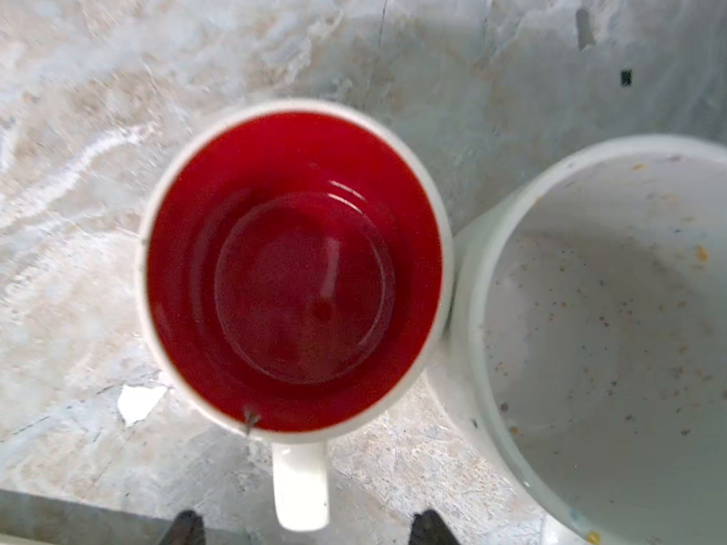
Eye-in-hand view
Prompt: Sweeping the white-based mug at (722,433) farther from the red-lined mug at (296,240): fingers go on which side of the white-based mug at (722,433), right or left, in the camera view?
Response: left

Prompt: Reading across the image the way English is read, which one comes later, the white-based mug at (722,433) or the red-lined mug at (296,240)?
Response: the white-based mug

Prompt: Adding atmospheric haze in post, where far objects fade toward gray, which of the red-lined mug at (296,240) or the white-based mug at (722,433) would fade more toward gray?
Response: the red-lined mug

